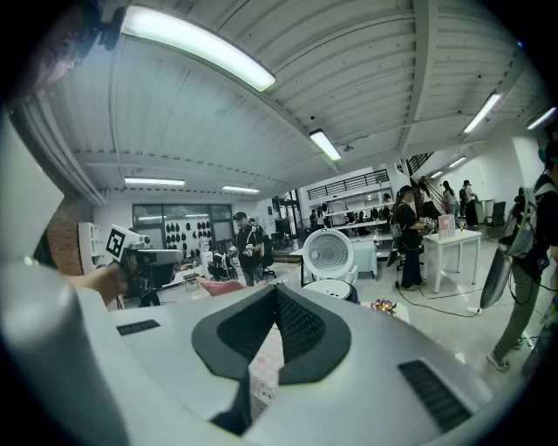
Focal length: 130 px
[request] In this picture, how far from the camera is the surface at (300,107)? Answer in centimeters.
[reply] 149.4 cm
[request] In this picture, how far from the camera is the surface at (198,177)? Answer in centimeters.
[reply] 306.8 cm
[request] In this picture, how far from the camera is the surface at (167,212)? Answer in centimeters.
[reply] 348.3 cm
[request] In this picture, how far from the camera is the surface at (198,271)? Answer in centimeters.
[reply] 357.0 cm
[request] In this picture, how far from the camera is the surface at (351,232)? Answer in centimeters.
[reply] 352.6 cm
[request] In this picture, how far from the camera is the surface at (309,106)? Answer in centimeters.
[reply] 148.1 cm
